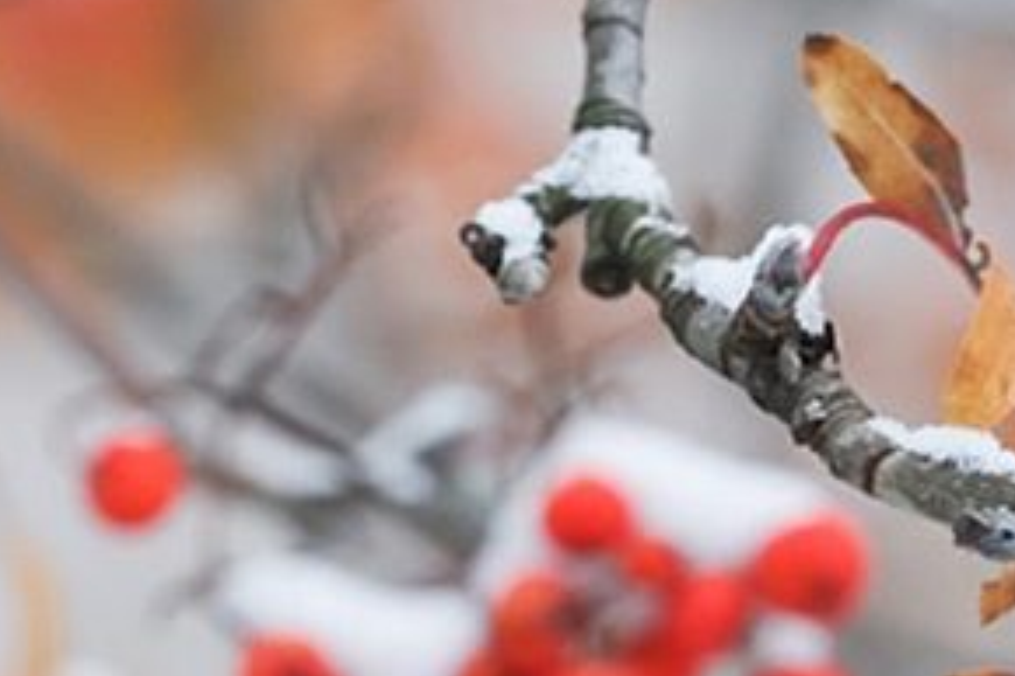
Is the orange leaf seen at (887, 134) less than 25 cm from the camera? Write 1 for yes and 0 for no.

0

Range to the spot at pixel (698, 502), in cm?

42.5 cm

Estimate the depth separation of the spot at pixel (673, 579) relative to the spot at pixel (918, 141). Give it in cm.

8.3 cm

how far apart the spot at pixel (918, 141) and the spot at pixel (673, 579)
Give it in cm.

9.2 cm

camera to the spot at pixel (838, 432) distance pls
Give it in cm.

30.8 cm

